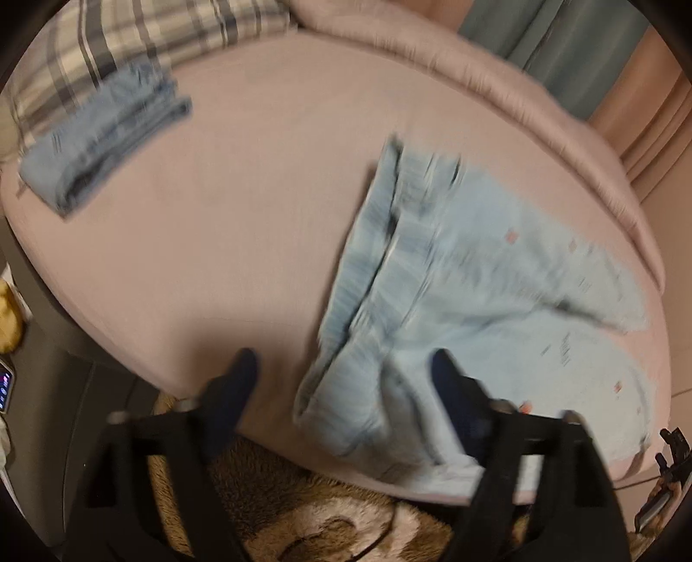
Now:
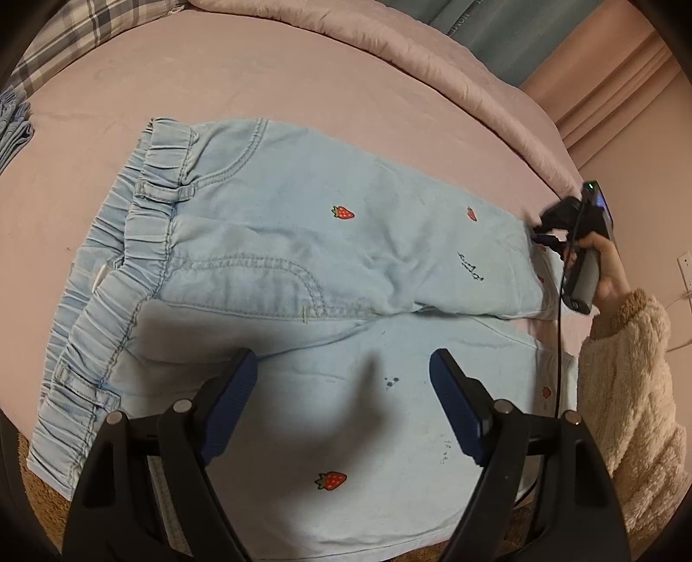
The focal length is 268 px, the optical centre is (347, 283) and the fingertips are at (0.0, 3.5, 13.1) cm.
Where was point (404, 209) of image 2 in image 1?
[542, 236]
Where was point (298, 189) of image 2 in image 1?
[489, 213]
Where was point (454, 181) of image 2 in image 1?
[562, 217]
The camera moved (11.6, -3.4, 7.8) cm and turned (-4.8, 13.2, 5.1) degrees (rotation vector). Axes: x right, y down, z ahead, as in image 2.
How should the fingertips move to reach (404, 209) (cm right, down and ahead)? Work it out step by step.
Match in image 1: (542, 236)
Lens distortion: too large to triangulate
Depth by eye ≈ 22.3 cm
Right of the camera ≈ 4.9 cm
Down from the camera ≈ -6.4 cm
Offset = (right, down, depth) − fingertips = (4.9, -6.4, 22.3) − (0.0, 3.5, 13.1) = (4.9, -9.9, 9.2) cm
Between the fingers? no
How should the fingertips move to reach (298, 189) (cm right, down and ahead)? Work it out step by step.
Match in image 1: (489, 213)
Lens distortion: too large to triangulate
Depth by eye ≈ 18.7 cm
Right of the camera ≈ -3.6 cm
Down from the camera ≈ -7.0 cm
Offset = (right, down, depth) − fingertips = (-3.6, -7.0, 18.7) − (0.0, 3.5, 13.1) = (-3.6, -10.5, 5.6) cm
Between the fingers? no
